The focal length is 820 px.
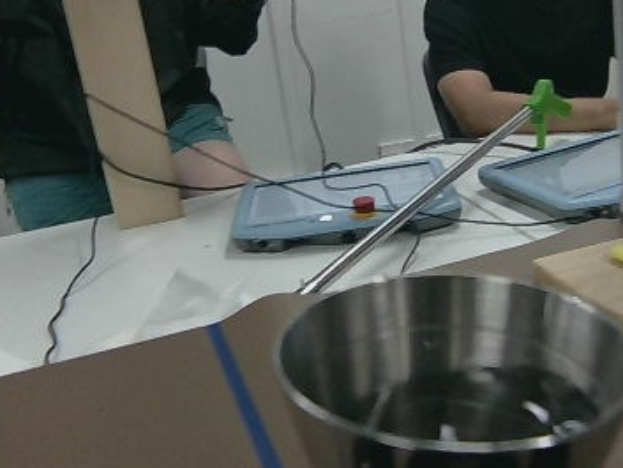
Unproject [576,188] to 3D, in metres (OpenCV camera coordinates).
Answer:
(0.337, -0.058, 1.024)

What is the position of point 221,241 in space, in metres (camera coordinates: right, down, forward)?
(-0.118, 0.009, 1.103)

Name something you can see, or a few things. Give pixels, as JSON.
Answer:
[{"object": "jigger", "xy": [457, 430]}]

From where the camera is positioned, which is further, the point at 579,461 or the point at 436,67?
the point at 436,67

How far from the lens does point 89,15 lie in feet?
3.64

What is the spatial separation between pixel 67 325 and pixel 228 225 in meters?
0.30

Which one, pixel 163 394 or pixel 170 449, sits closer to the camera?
pixel 170 449

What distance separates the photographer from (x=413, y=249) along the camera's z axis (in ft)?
3.12

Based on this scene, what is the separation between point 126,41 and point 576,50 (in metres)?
0.94

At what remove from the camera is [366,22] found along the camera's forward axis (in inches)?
100.73

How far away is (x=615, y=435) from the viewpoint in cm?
19.2

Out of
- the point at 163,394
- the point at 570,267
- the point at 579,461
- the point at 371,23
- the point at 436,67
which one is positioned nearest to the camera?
the point at 579,461

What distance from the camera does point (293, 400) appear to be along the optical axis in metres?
0.20

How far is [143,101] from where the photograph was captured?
116.1 centimetres

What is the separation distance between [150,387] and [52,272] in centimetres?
58.1

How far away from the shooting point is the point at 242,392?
0.53 metres

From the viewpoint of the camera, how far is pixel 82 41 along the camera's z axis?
1119mm

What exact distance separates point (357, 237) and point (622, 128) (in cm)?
41.8
